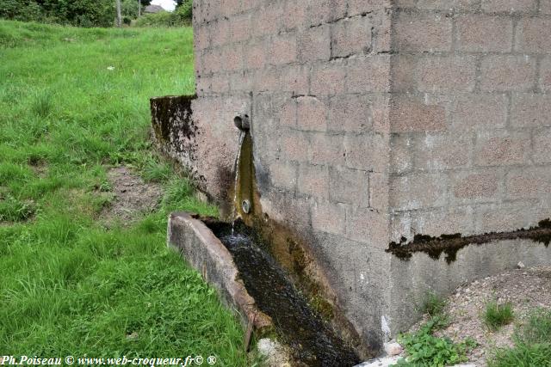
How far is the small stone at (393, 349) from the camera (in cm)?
309.4
